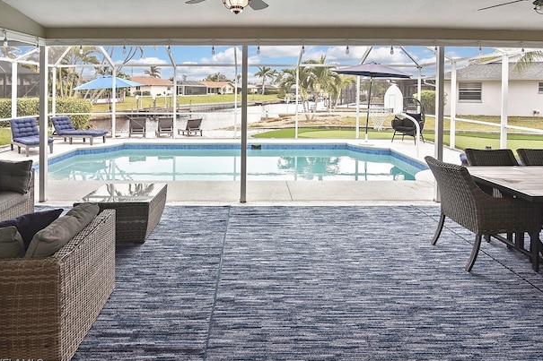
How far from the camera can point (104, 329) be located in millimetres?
3222

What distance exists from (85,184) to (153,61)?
915 cm

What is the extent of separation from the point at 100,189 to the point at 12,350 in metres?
3.37

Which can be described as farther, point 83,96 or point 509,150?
point 83,96

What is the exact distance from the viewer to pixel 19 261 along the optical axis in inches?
102

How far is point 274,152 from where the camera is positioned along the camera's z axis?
1407 centimetres

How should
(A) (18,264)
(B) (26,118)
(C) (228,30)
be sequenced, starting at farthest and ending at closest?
(B) (26,118) > (C) (228,30) > (A) (18,264)

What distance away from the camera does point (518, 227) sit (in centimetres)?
431

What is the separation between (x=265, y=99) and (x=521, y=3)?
11.8m

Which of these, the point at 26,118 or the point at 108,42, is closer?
the point at 108,42

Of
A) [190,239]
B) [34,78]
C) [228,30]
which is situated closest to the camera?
[190,239]

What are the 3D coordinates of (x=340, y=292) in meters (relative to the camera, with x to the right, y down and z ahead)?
(0.48, 0.78, 3.92)

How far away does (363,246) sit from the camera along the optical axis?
5.16m

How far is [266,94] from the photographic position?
1680cm

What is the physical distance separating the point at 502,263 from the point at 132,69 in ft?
40.1

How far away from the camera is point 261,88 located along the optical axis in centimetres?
1662

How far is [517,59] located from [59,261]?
34.3ft

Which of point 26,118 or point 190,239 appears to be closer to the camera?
point 190,239

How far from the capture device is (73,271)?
2.78 metres

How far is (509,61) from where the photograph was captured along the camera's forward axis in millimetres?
10177

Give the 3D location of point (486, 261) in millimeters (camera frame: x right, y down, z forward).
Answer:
(1783, 669, 4699)

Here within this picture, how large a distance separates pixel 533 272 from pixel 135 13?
473 cm

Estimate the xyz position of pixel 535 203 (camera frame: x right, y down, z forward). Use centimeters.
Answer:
(197, 17, 424)
